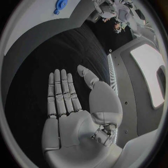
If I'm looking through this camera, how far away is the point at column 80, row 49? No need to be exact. 93 centimeters
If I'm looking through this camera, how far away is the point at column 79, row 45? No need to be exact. 92 centimeters
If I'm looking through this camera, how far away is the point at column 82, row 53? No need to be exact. 96 centimeters
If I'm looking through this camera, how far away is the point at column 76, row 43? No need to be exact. 87 centimeters
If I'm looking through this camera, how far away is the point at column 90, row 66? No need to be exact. 109 centimeters
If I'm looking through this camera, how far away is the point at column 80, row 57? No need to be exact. 88 centimeters
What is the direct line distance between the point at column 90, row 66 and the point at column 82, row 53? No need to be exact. 30 centimeters
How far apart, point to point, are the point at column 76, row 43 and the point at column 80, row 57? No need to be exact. 30 centimeters
